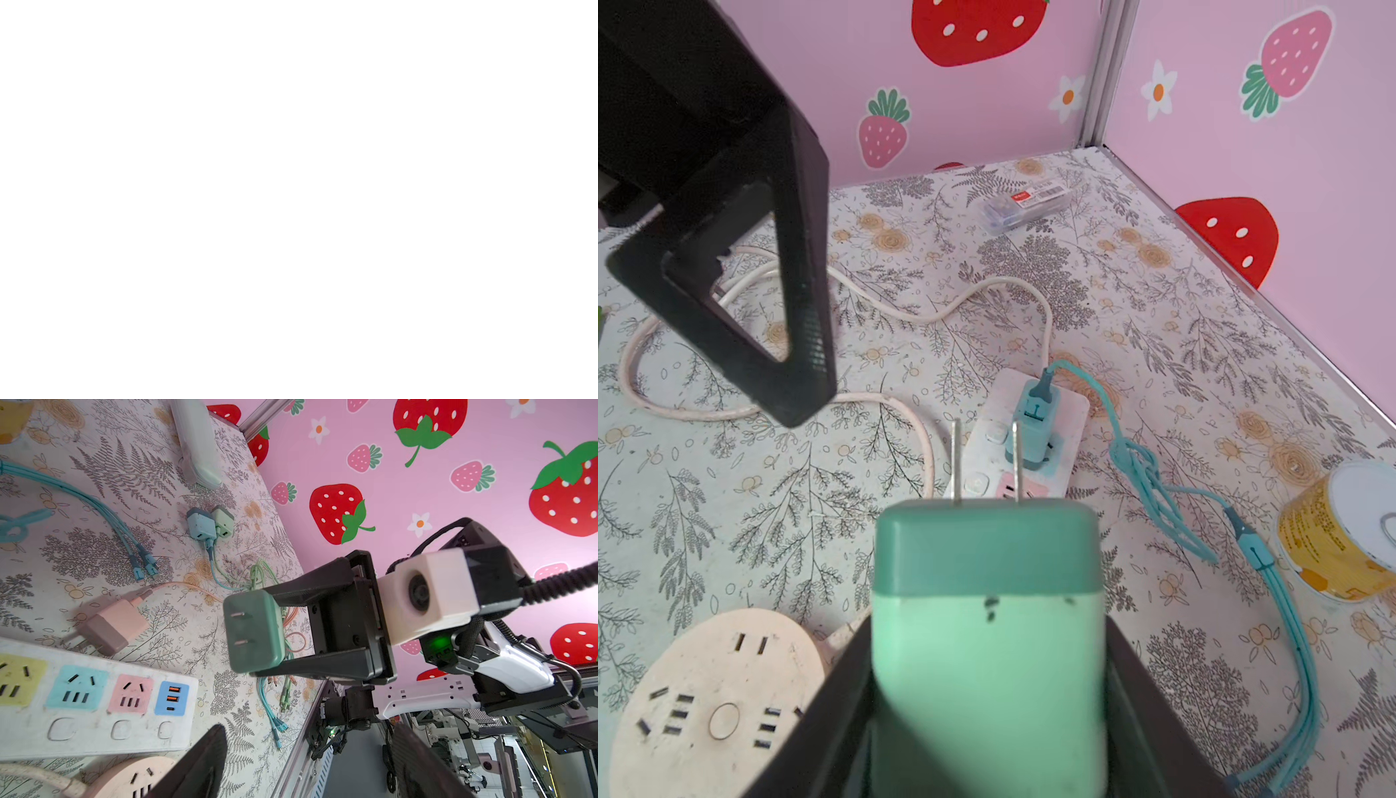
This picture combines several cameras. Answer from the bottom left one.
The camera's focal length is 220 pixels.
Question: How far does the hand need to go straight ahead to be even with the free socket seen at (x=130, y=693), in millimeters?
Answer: 110 millimeters

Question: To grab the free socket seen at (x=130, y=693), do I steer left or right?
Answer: left

